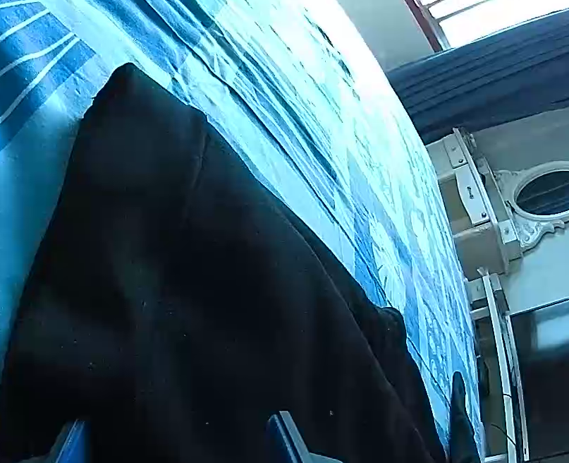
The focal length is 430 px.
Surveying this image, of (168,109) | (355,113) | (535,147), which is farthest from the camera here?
(535,147)

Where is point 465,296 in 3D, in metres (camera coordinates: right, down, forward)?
(0.602, 0.183, 1.329)

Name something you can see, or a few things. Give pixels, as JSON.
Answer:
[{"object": "oval mirror", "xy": [547, 197]}, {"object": "TV", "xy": [561, 380]}]

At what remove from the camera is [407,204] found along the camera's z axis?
0.81 metres

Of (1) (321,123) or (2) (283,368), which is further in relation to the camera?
(1) (321,123)

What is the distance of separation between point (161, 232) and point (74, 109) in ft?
0.23

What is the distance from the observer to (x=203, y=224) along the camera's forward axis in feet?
0.50

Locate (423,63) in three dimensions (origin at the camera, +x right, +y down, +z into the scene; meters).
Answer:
(1.067, -1.250, 2.932)

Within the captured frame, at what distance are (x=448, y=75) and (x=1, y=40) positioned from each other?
3.34m

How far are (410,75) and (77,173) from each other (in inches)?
128.89

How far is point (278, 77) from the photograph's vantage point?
41.7cm

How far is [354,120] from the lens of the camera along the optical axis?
2.189ft

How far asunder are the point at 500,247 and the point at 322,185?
2.51 metres

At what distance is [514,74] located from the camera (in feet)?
9.40

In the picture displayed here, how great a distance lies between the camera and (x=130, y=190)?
0.14 meters

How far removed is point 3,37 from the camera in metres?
0.13

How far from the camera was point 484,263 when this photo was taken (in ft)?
8.48

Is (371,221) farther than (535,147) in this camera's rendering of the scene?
No
